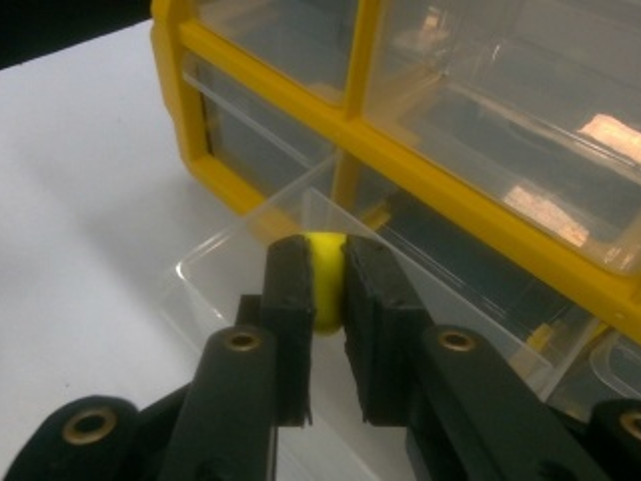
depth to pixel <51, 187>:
12.1 inches
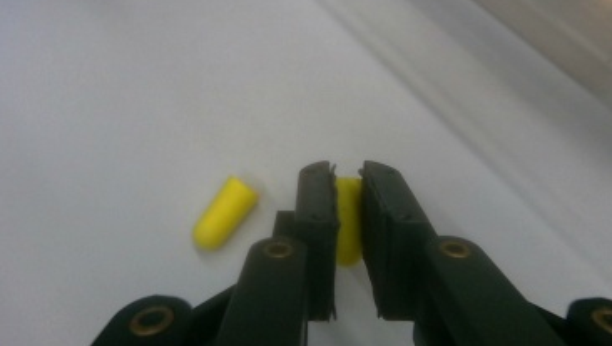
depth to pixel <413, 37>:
6.2 inches
